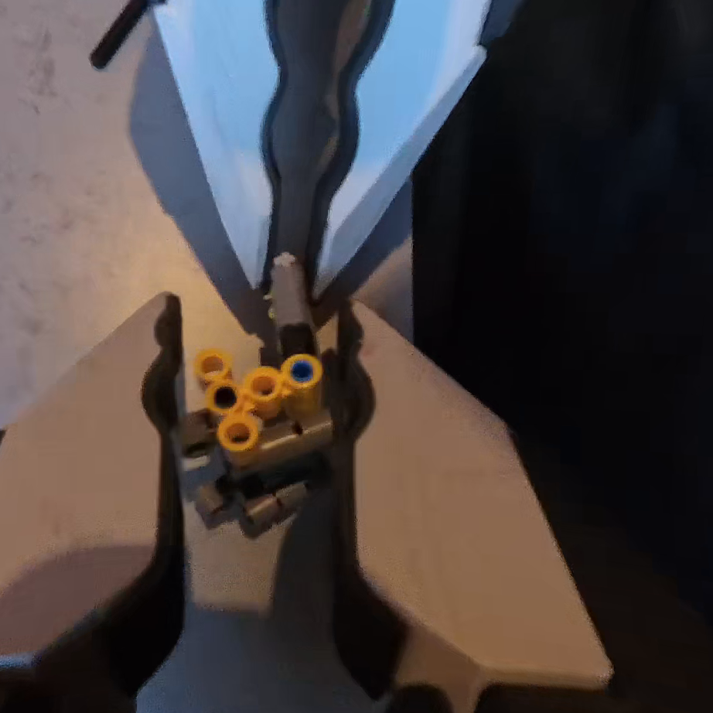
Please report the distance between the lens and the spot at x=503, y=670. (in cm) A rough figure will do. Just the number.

7

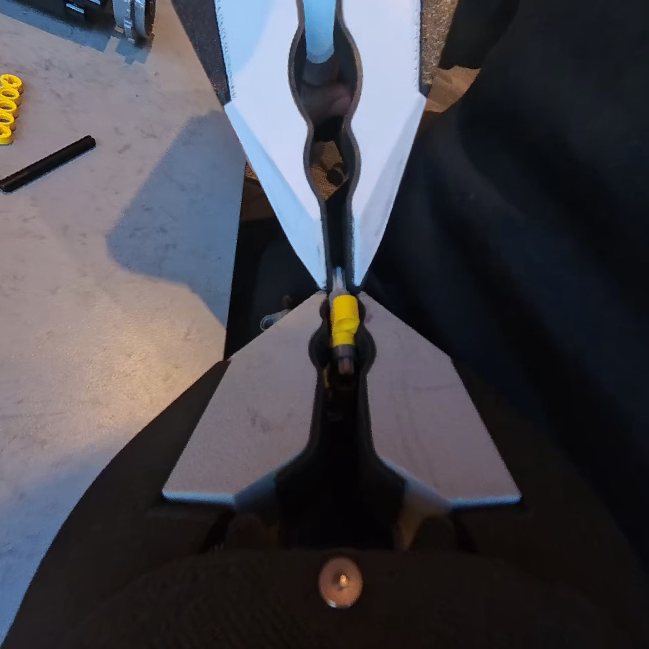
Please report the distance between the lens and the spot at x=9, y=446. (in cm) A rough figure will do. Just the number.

13

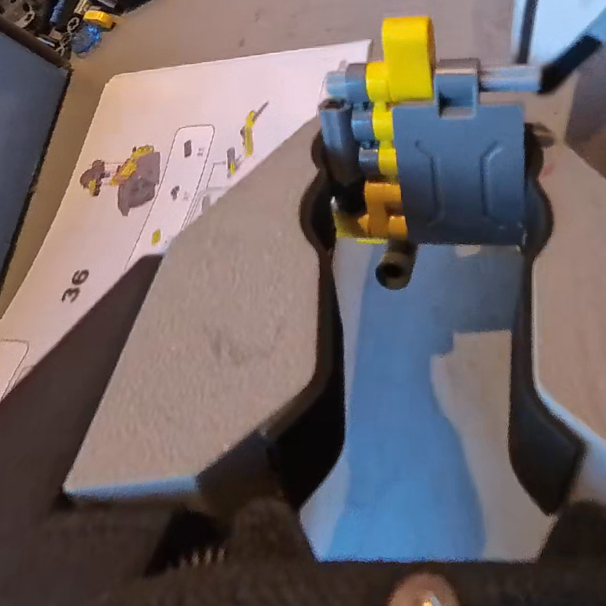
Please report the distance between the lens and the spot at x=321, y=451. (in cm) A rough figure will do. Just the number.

8

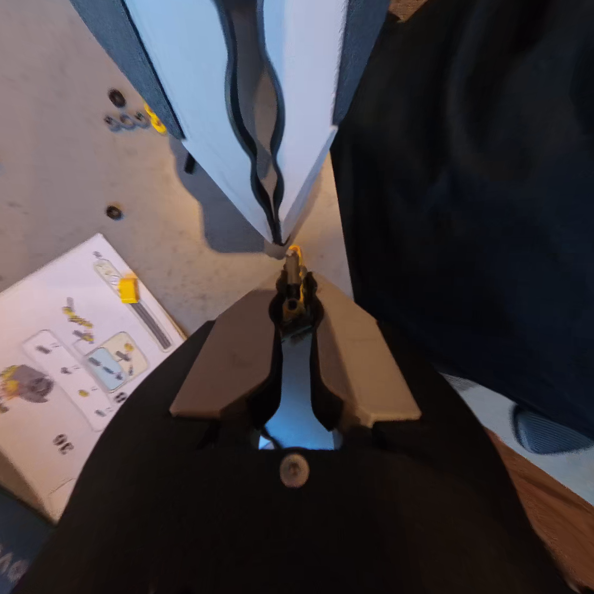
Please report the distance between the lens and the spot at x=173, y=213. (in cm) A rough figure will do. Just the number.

16

